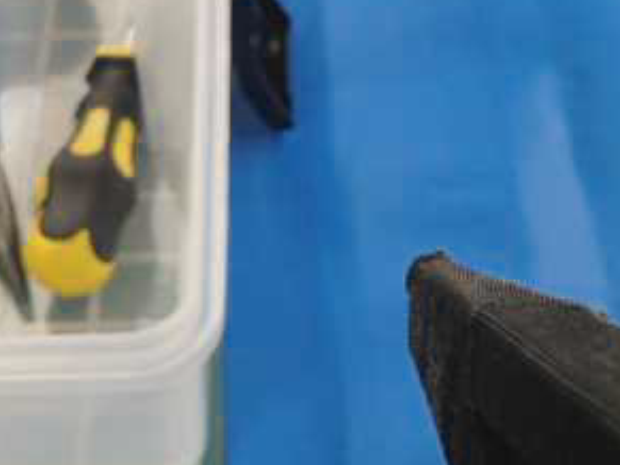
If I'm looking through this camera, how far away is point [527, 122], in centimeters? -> 42.5
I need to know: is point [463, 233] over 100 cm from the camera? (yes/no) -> No
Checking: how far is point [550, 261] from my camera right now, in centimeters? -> 38.9
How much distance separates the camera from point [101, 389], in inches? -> 11.2
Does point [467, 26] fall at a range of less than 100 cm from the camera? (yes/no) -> Yes
